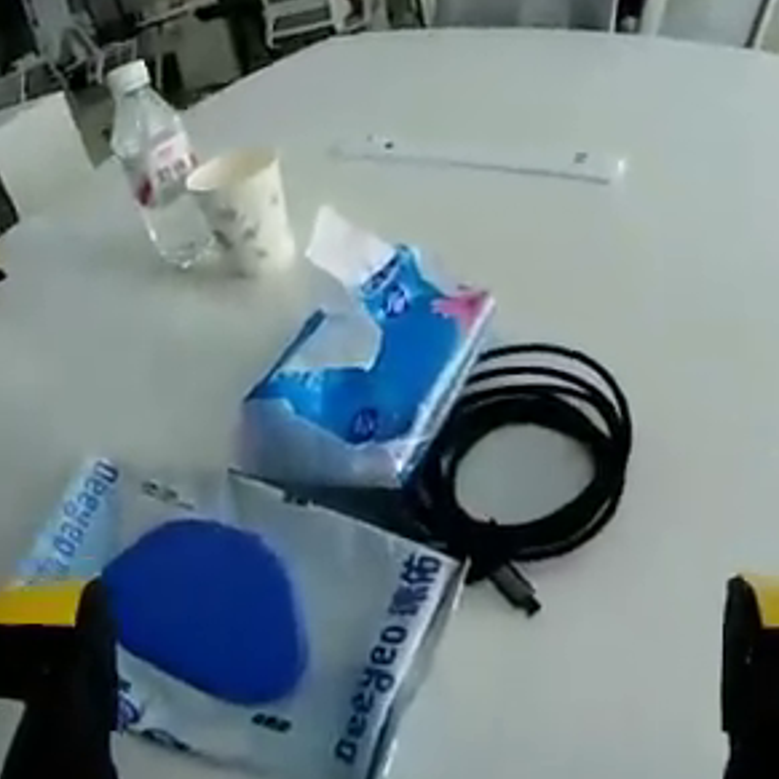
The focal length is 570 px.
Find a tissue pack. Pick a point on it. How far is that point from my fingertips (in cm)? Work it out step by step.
Where the fingertips would meet: pixel (456, 565), depth ≈ 12.8 cm
Tissue pack: pixel (362, 389), depth ≈ 25.5 cm
Ahead = object depth - fingertip depth = 25.5 - 12.8 = 12.7 cm
Right of the fingertips ≈ -3.2 cm
Down from the fingertips ≈ -3.0 cm
Total distance = √(ahead² + right² + down²) = √(12.7² + (-3.2)² + (-3.0)²) = 13.4 cm
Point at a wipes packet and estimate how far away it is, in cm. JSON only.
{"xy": [279, 625], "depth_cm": 21.1}
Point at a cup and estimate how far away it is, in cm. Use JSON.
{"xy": [236, 188], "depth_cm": 37.8}
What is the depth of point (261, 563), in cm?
23.2
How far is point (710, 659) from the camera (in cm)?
17.8
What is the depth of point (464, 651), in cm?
20.4
